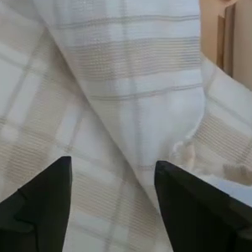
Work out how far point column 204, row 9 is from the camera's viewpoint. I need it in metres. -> 0.279 m, roughly.
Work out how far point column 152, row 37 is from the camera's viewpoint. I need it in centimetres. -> Looks like 15.1 cm.
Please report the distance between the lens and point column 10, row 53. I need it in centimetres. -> Roughly 16.4 cm.
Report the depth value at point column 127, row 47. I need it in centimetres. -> Approximately 14.7 cm.
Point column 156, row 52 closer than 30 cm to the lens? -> Yes.
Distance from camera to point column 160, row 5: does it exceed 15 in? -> No.
